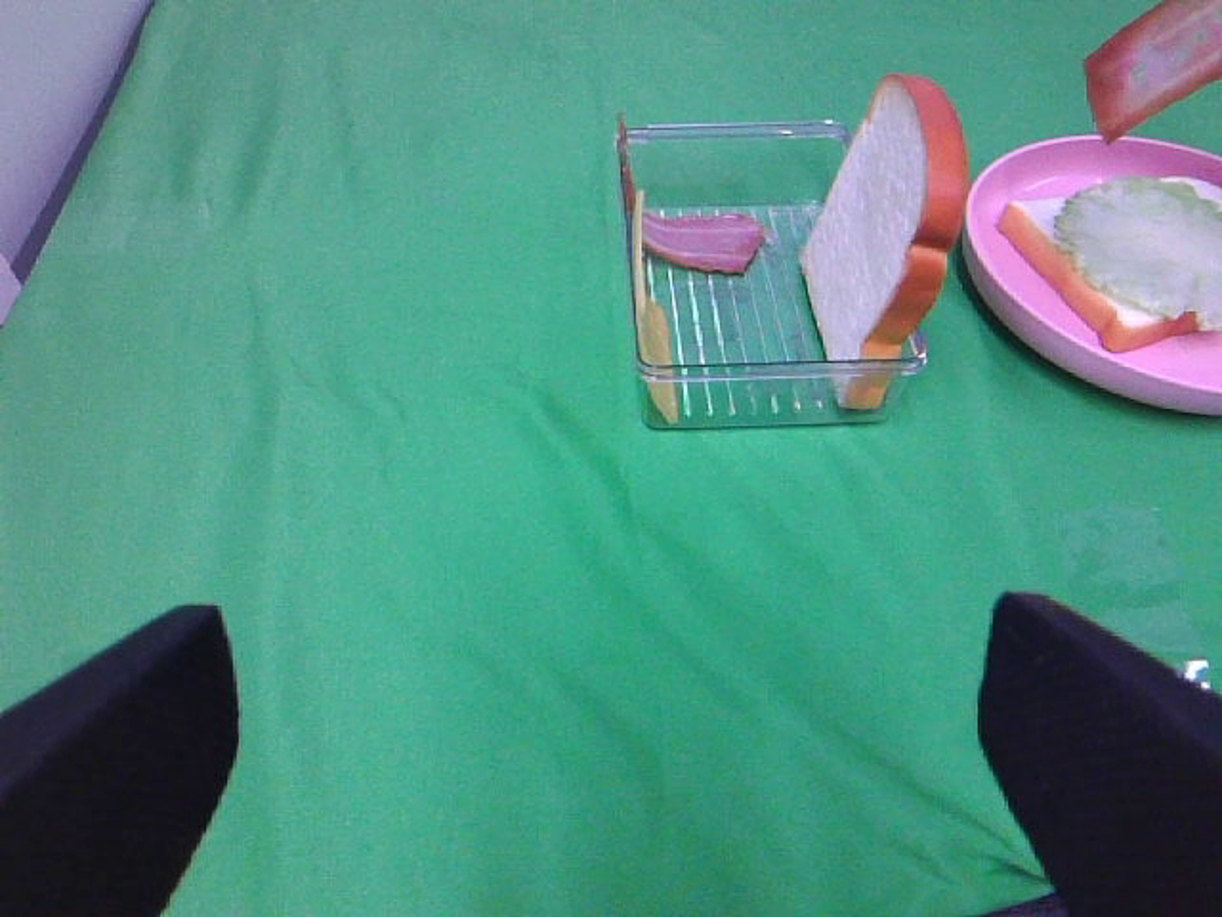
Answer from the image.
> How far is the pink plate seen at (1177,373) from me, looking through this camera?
48.0 centimetres
